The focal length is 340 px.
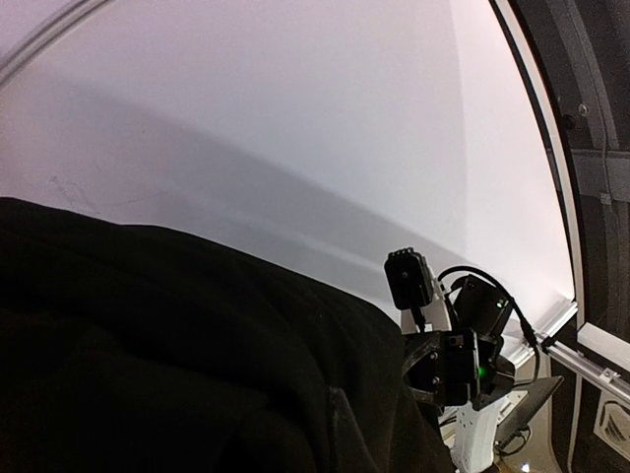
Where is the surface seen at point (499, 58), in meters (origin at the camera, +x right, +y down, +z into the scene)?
(0.374, -0.345, 0.536)

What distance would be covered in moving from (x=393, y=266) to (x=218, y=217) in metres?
0.287

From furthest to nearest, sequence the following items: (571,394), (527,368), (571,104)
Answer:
(571,394), (571,104), (527,368)

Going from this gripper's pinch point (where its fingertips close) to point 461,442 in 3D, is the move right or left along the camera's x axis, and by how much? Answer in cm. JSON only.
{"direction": "right", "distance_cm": 22.4}

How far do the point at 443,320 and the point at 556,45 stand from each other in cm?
227.9

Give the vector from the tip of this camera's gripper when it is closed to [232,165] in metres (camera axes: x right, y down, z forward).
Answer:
(-0.115, -0.149, 0.377)

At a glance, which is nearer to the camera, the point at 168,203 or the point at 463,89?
the point at 168,203

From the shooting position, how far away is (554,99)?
149.4 cm

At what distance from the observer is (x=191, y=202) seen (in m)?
0.467

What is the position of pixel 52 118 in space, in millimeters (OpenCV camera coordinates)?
(-392, -171, 383)

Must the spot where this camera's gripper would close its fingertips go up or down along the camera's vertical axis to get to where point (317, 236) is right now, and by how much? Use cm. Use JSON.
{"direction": "up", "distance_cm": 4.4}

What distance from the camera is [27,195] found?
15.51 inches

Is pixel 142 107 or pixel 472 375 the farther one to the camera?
pixel 142 107

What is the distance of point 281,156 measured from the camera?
484 mm

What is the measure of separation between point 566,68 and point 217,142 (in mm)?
2287

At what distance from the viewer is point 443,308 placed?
11.41 inches

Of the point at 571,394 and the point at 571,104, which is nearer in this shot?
the point at 571,104

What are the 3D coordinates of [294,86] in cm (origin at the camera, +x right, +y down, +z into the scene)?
(-2.6, -21.6, 46.6)

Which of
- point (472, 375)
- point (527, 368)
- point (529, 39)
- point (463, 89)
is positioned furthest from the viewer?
point (529, 39)

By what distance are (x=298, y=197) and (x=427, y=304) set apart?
0.902ft

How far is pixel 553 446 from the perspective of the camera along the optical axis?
3207 millimetres

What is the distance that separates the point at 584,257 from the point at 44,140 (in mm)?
2861

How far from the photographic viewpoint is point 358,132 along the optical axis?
1.655 ft

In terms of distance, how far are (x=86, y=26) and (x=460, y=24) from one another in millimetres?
639

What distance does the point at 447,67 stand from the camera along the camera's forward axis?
0.515 metres

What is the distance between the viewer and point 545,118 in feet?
5.192

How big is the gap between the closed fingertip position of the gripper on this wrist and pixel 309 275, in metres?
0.442
